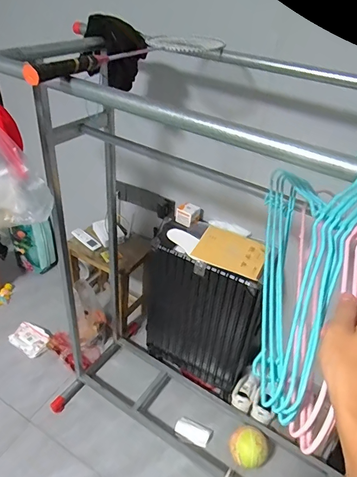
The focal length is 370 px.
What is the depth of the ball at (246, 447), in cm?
143.8
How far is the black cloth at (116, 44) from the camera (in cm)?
108.6
